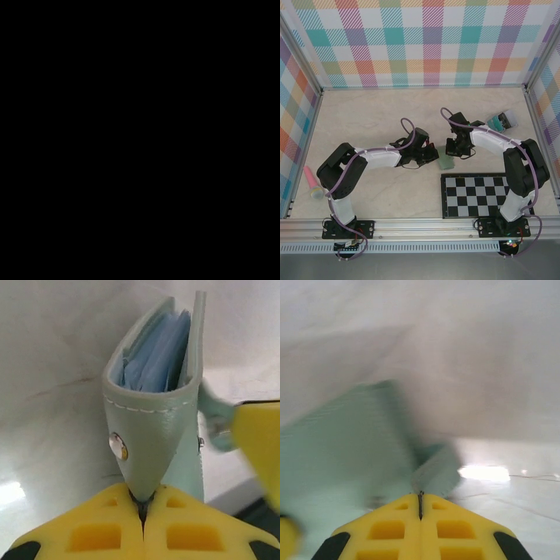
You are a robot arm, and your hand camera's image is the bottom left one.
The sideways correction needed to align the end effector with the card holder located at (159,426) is 3mm to the right.
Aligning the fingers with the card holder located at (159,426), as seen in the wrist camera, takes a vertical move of 32mm up.
